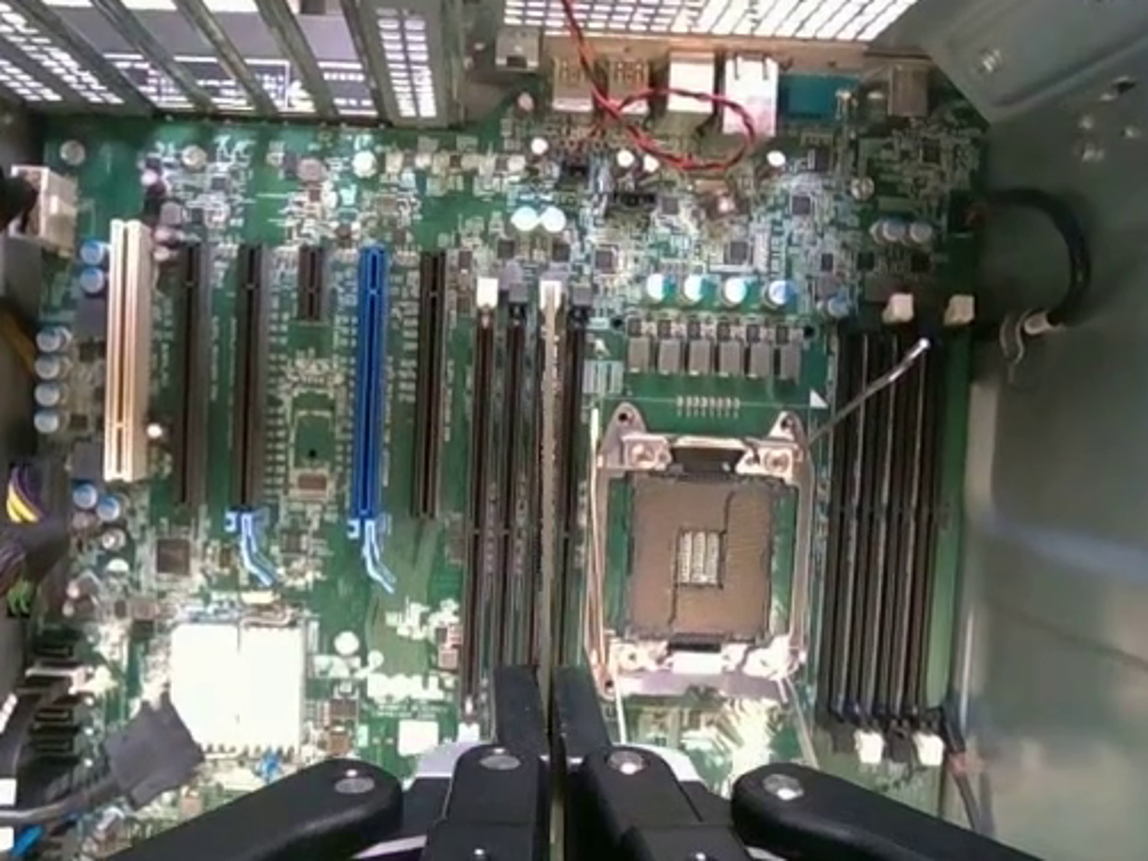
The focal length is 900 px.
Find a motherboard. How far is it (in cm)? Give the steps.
Position in the image: (411, 414)
Opposite edges: (64, 486), (961, 432)
Span in pixels = sqrt((961 - 64)^2 + (486 - 432)^2) = 899 px
True span ≈ 30.9 cm
Depth = focal length * true span / span in pixels = 900 * 30.9 / 899 = 30.9 cm
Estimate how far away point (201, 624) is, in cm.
30.6
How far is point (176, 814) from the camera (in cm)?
31.2
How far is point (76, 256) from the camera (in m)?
0.303
